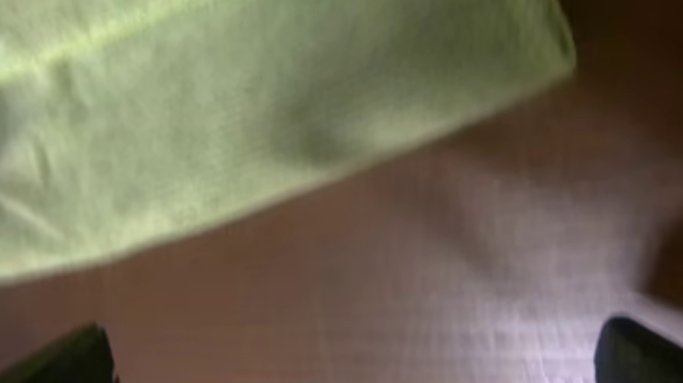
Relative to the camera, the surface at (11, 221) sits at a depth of 8.1 in.
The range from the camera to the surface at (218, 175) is 5.7 in.
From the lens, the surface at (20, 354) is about 10.8 in away.
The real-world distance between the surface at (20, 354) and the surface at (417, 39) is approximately 10.1 in.
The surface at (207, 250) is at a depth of 6.9 in.
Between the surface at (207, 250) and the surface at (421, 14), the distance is 4.0 in.
